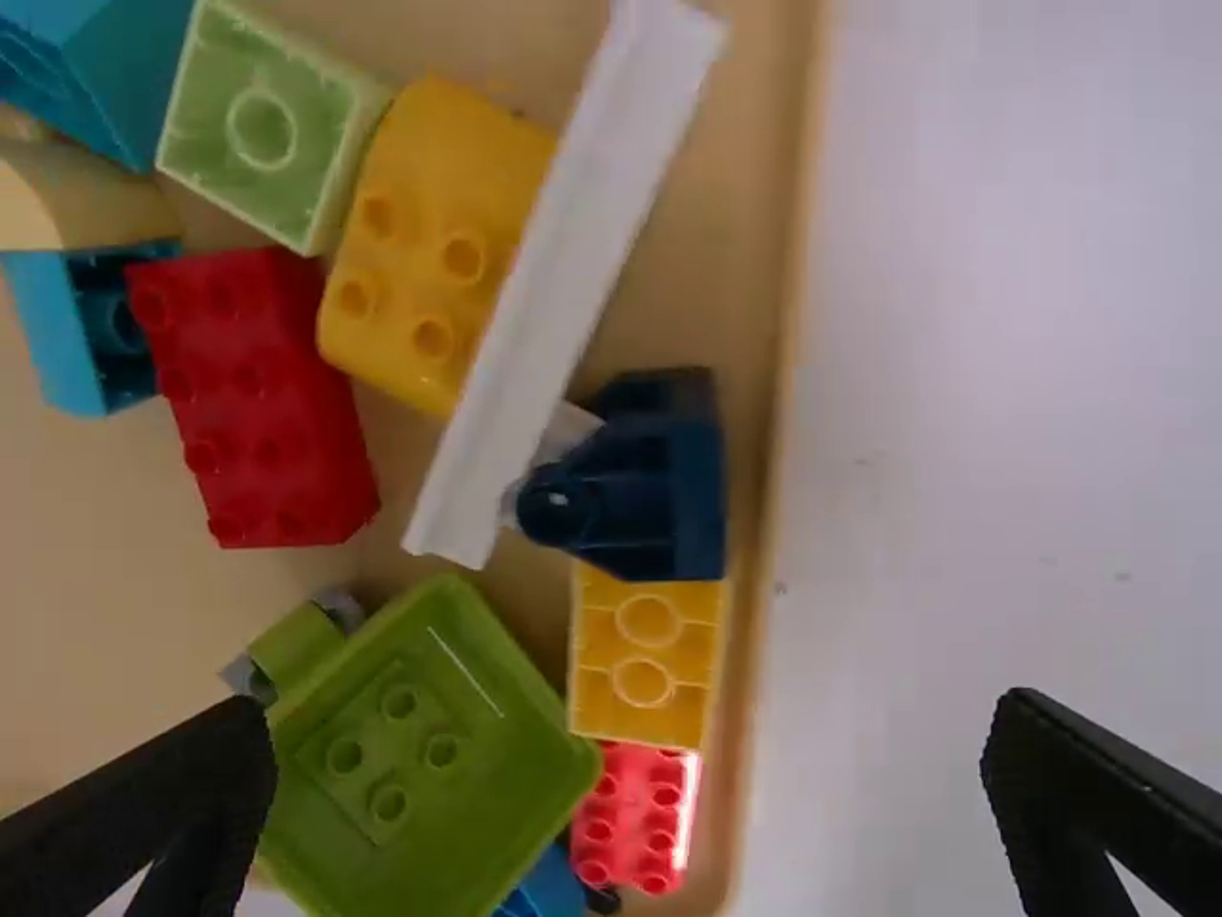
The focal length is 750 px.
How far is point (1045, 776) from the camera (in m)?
0.082
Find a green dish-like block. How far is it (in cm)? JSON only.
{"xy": [421, 746], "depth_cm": 16.8}
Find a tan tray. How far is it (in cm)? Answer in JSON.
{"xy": [96, 614], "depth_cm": 21.5}
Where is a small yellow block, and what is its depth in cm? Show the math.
Pixel: (648, 660)
Opposite edges: (569, 649), (721, 668)
Size in the image = √((721 − 569)² + (668 − 649)²) = 153 px
Physical size ≈ 3.3 cm
Depth = focal length × physical size / size in the image = 750 × 3.3 / 153 = 16.2 cm
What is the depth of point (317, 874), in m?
0.152
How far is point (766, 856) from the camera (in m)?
0.211
